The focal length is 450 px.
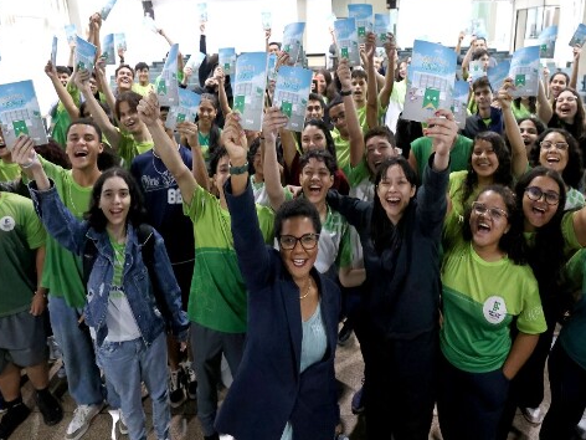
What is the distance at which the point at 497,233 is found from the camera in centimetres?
174

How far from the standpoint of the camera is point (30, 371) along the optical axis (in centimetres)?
265

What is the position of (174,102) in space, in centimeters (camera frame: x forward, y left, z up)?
(242, 64, 64)

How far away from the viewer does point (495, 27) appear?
14.1m

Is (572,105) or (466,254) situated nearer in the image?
(466,254)

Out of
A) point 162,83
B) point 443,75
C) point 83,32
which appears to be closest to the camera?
point 443,75

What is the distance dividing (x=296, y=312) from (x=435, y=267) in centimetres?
66

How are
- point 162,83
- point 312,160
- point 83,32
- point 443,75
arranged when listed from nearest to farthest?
point 443,75 → point 312,160 → point 162,83 → point 83,32

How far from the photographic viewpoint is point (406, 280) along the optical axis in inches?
70.7

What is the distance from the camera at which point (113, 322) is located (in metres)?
2.14

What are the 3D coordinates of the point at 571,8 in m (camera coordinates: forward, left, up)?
(11.01, -7.06, 5.36)

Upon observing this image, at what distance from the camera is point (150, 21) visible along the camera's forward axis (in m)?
5.26

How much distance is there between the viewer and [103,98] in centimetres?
442

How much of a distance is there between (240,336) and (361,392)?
3.33 ft

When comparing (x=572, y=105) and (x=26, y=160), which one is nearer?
(x=26, y=160)

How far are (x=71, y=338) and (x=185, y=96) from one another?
4.76ft

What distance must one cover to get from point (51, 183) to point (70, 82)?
286 centimetres

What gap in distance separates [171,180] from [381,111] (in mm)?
2019

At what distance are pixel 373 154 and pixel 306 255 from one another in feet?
4.33

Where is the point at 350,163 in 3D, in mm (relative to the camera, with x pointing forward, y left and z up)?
(2898, -377, 370)

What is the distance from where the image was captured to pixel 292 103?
2.17 metres

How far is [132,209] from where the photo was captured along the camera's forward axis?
2.13 m

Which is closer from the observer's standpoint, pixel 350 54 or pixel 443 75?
pixel 443 75
